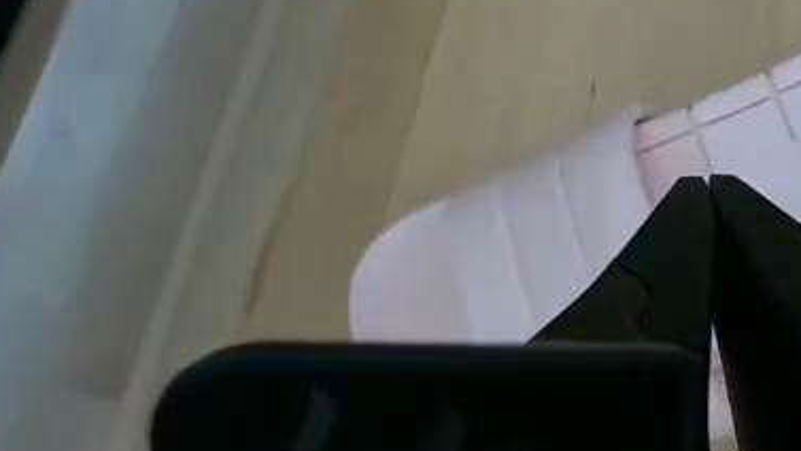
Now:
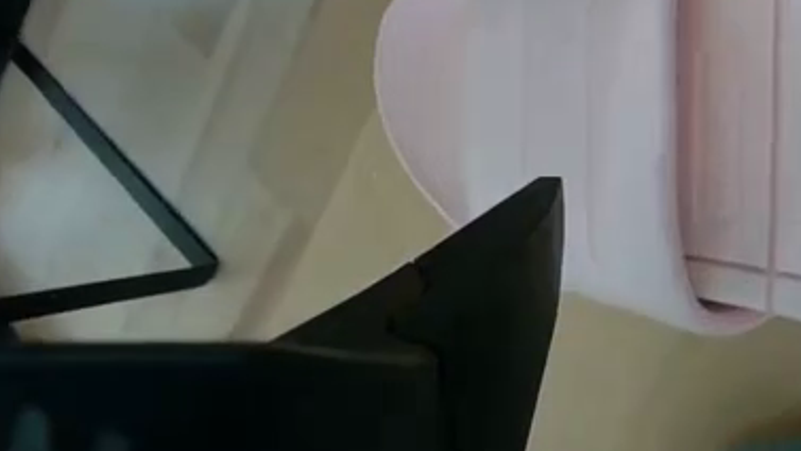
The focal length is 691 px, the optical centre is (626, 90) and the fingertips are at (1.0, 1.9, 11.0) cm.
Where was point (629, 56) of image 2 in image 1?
[621, 226]
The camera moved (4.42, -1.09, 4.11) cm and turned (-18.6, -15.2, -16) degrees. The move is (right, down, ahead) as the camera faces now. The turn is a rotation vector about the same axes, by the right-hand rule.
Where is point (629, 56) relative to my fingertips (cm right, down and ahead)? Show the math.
In image 1: (621, 226)
Lens distortion: small
Corrected for the turn = (621, 226) rotated by (18.6, 15.2, 16) degrees = (800, 21)
Disparity in x = 800 - 629 = 171 px
Pixels from centre = 800 - 626 = 174 px
Depth = (focal length * move right - pixels from centre * move ahead) / disparity = (691 * 4.42 - 174 * 4.11) / 171 = (3054.22 - 715.14) / 171 = 2339.08 / 171 = 13.7 cm
Right of the camera = (x - centre x) * depth / focal length = (629 - 626) * 13.7 / 691 = 0.1 cm
Down from the camera = (y - centre y) * depth / focal length = (56 - 90) * 13.7 / 691 = -0.7 cm
From the fingertips = (right, down, depth) - fingertips = (0.1, -0.7, 13.7) - (1.0, 1.9, 11.0) = (-0.9, -2.6, 2.7) cm
Would the fingertips close on that exact spot? no
